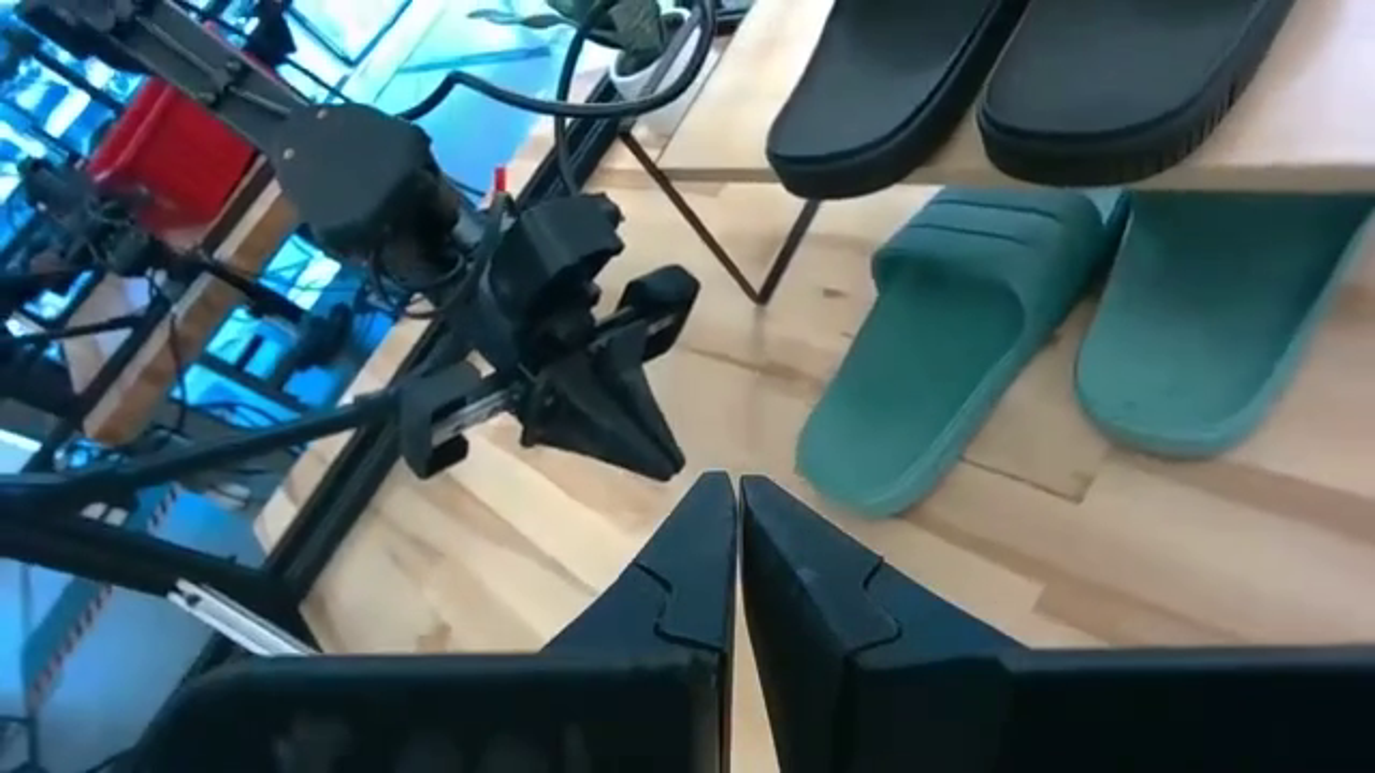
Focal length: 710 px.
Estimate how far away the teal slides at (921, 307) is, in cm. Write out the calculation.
Real size ~ 10.2 cm
Endpoints: (872, 270), (1012, 377)
Size in pixels = sqrt((1012 - 872)**2 + (377 - 270)**2) = 176 px
Distance = focal length * real size / size in pixels = 710 * 10.2 / 176 = 41.1 cm
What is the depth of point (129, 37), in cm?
37.8
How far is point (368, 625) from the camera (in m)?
0.60
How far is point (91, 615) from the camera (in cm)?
284.5
